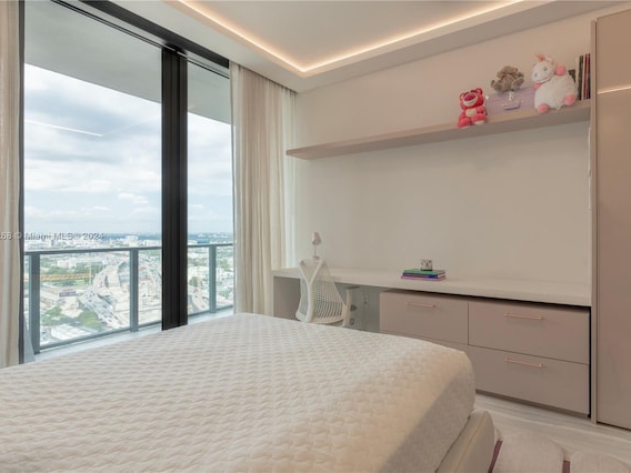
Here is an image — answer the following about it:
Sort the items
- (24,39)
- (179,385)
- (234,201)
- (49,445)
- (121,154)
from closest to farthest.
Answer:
(49,445) → (179,385) → (24,39) → (121,154) → (234,201)

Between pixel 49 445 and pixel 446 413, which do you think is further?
pixel 446 413

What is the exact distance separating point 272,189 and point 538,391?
2749 millimetres

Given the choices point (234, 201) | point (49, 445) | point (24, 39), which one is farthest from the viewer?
point (234, 201)

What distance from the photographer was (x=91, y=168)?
254 cm

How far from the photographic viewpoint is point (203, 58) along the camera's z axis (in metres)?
3.18

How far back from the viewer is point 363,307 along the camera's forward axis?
3573 millimetres

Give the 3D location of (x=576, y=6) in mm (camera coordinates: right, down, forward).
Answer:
(1724, -1526, 2397)

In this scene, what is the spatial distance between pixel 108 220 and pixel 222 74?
174 centimetres

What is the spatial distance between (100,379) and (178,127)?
7.64ft

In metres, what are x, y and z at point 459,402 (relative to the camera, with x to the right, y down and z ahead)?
(0.53, 0.61, 1.33)

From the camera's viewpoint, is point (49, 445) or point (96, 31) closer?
point (49, 445)

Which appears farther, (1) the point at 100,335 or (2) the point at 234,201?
(2) the point at 234,201

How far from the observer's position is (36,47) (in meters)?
2.30

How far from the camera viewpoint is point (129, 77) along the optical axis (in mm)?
2827

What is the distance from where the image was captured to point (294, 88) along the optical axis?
3.84 m

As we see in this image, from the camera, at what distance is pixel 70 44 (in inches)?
97.2

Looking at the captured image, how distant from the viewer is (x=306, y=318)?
9.63 feet

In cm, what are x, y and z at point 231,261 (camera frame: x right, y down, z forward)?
(-79, 24, 344)

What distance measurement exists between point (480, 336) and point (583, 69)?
1765 millimetres

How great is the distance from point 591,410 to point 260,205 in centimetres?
287

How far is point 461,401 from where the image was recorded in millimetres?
1351

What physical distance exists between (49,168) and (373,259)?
2.62 m
